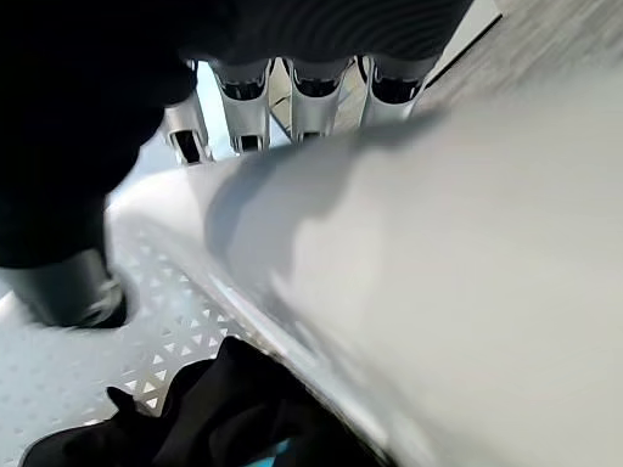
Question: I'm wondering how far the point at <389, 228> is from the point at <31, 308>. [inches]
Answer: Close to 2.8 in.

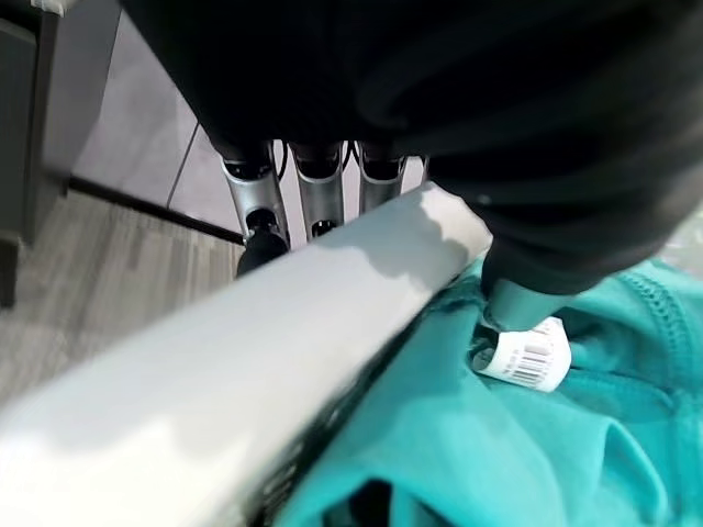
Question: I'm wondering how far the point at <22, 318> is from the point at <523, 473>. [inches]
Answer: Close to 34.6 in.

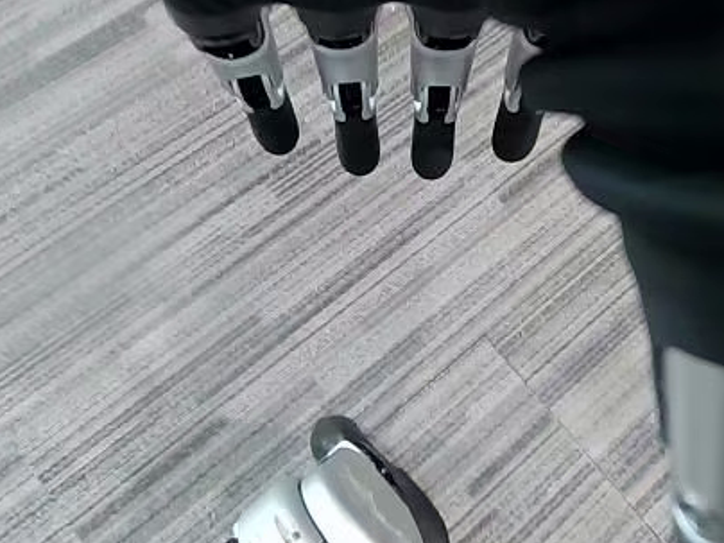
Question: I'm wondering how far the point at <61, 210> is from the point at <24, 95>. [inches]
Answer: Close to 5.5 in.

